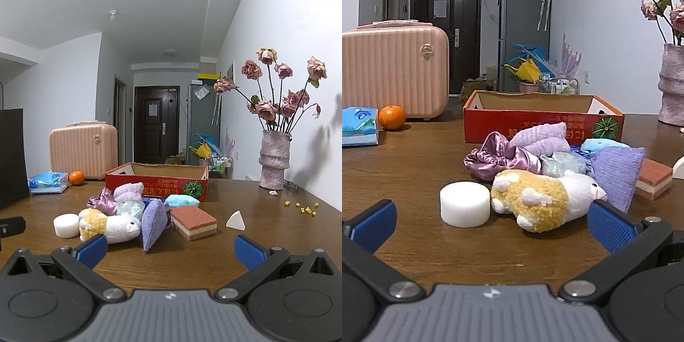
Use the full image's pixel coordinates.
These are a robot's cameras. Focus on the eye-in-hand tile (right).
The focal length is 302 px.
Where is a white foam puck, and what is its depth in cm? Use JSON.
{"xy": [465, 204], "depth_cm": 33.1}
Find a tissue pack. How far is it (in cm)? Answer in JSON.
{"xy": [346, 128], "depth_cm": 54.7}
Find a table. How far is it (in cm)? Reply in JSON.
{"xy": [342, 173], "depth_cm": 45.3}
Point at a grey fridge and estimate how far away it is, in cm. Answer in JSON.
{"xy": [523, 28], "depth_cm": 323.2}
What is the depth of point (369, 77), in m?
0.710
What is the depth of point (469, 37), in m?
4.934
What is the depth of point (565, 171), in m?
0.382
